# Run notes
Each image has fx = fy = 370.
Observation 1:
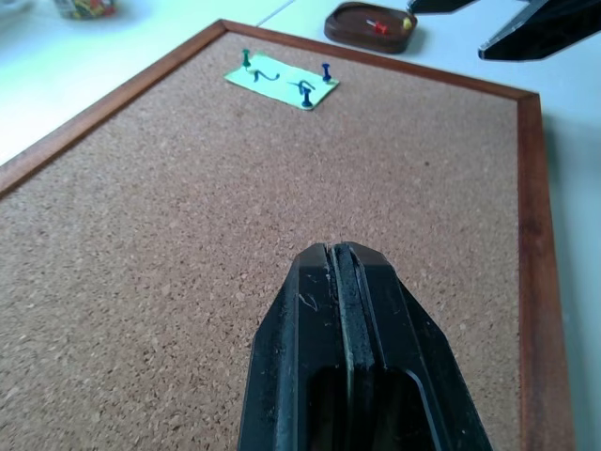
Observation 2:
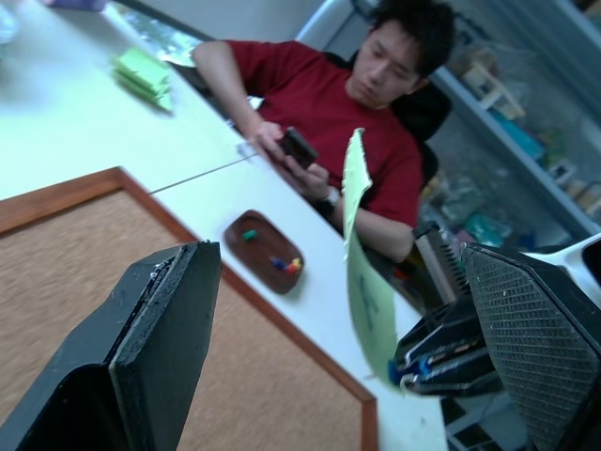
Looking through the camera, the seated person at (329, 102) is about 93.7 cm away.
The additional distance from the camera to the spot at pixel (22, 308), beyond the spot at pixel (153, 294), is 10.7 cm.
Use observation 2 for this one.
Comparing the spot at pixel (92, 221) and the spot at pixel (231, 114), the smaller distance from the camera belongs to the spot at pixel (92, 221).
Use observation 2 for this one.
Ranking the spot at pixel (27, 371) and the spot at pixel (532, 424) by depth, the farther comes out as the spot at pixel (27, 371).
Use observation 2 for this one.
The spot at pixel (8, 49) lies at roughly 34.7 cm from the camera.
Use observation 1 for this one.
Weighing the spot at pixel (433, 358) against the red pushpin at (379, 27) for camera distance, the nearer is the spot at pixel (433, 358).
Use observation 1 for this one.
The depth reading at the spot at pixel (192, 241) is 18.3 cm.
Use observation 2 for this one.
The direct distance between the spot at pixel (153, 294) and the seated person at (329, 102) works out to 93.5 cm.
